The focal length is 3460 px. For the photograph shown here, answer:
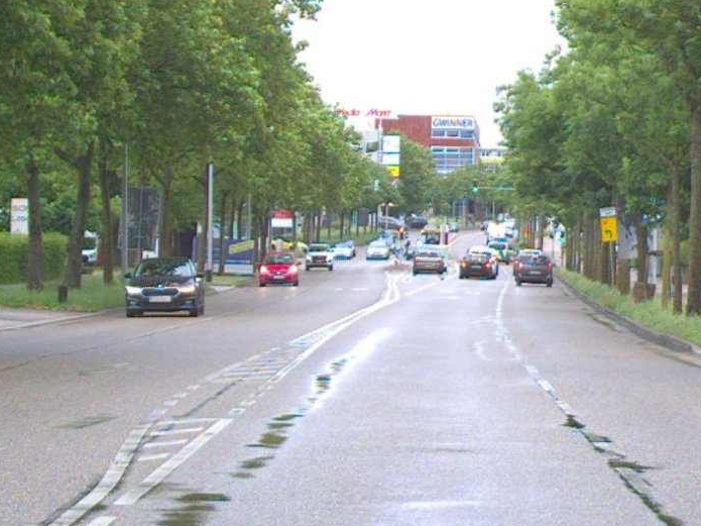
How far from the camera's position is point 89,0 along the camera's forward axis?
169 feet

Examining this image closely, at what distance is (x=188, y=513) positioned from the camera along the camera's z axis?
20191 millimetres

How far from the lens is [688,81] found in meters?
75.2

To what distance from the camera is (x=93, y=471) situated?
23752mm

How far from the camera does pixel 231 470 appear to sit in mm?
23885
